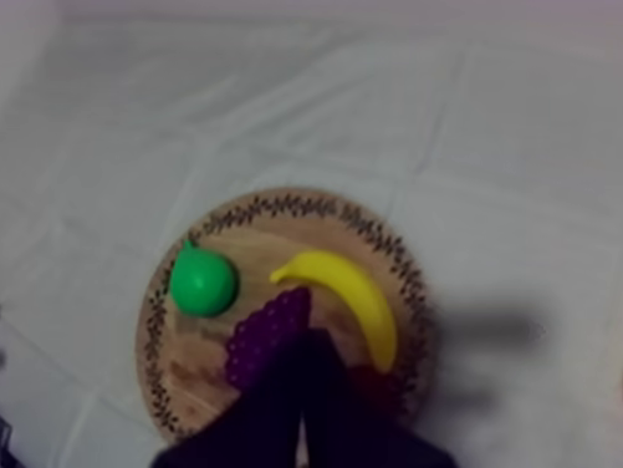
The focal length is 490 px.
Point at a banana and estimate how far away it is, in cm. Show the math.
Location: (320, 266)
Edges: (295, 257), (397, 343)
Apparent span = √((397 - 295)² + (343 - 257)²) = 133 px
Physical span ≈ 12.3 cm
Depth = focal length · physical span / apparent span = 490 · 12.3 / 133 = 45.3 cm
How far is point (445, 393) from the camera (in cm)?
39.9
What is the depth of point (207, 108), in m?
0.581
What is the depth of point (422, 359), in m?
0.406
